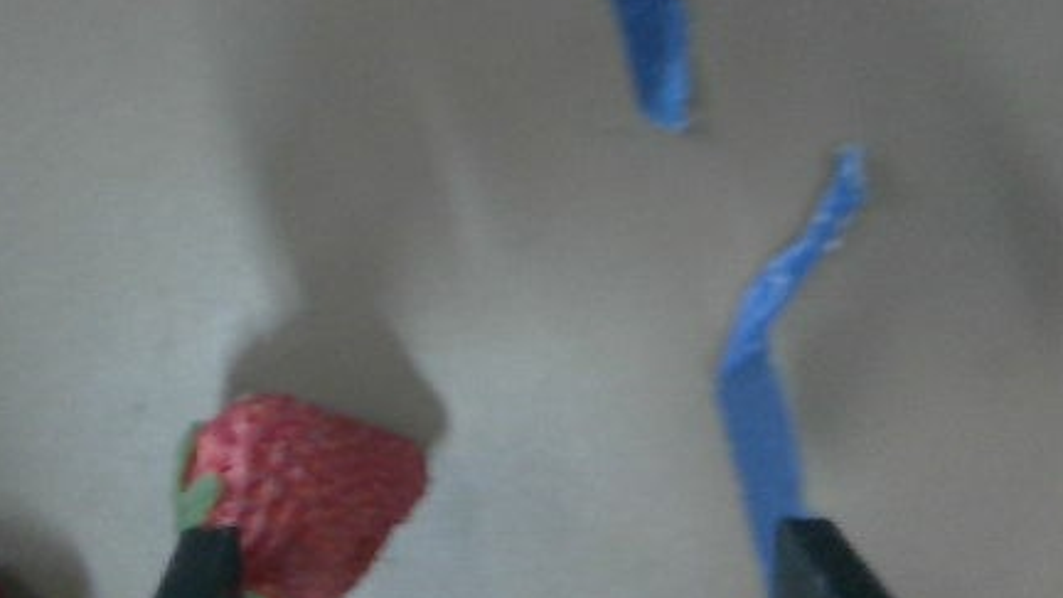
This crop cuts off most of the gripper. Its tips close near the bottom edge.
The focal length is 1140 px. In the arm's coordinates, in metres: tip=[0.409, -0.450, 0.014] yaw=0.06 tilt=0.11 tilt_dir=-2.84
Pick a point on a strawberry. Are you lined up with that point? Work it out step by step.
Strawberry: at (311, 483)
Going straight down, the gripper lands at: (509, 515)
Error right in the picture: about -0.026 m
Error up in the picture: about 0.015 m
Picture right, in the arm's axes = (cos(yaw), sin(yaw)) = (cos(0.06), sin(0.06)) = (0.998, 0.060)
Picture up, in the arm's axes = (-sin(yaw), cos(yaw)) = (-0.060, 0.998)
Move = error right * picture right + error up * picture up = -0.026 * (0.998, 0.060) + 0.015 * (-0.060, 0.998) = (-0.027, 0.013) m
Target = tip + move = (0.409, -0.450) + (-0.027, 0.013) = (0.382, -0.437) m
Length of the move = sqrt((-0.027)^2 + 0.013^2) = 0.030 m
Lined up (within 0.02 m)? 0.030 >= 0.02, so no
